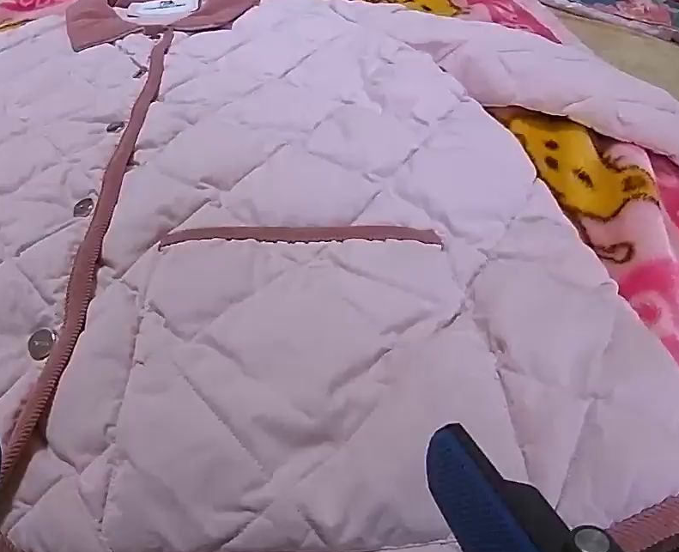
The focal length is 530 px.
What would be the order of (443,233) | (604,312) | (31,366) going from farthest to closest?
(443,233), (604,312), (31,366)

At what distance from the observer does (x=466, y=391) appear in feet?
0.63

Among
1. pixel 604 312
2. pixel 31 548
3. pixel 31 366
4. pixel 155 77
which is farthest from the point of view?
pixel 155 77

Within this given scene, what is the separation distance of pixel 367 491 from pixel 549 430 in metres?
0.07

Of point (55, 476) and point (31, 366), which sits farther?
point (31, 366)

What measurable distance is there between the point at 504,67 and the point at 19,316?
398mm

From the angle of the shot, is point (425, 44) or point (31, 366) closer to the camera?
point (31, 366)

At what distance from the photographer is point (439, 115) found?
1.154ft

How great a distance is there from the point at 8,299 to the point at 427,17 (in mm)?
459

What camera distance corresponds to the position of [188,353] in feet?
0.66

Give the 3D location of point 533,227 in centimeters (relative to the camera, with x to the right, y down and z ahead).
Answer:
(11.1, -2.6, 28.2)

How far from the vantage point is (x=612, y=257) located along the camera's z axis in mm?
296

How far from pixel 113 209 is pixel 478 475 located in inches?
9.81

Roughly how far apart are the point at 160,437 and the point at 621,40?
32.54 inches

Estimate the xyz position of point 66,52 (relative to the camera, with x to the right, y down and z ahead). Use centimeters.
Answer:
(-27.2, -23.8, 45.9)

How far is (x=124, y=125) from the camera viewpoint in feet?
1.15

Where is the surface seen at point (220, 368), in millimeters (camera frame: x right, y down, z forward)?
(-45, 36, 196)

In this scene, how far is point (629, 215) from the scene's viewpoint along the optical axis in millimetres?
313

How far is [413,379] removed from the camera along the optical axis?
7.72 inches

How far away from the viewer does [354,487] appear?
0.538ft

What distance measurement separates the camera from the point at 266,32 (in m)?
0.47

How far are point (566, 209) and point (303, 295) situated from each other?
0.687 feet
